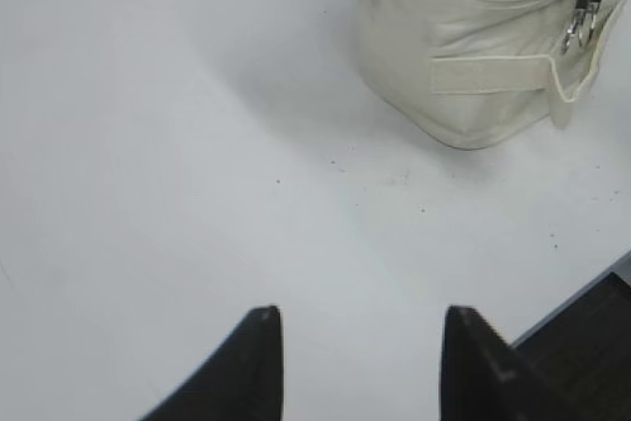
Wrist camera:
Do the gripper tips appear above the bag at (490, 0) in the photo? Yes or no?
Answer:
no
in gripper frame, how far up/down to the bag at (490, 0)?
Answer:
up by 0.044 m
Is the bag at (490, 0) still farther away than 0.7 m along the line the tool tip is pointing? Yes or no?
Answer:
no
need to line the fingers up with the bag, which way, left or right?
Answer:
right
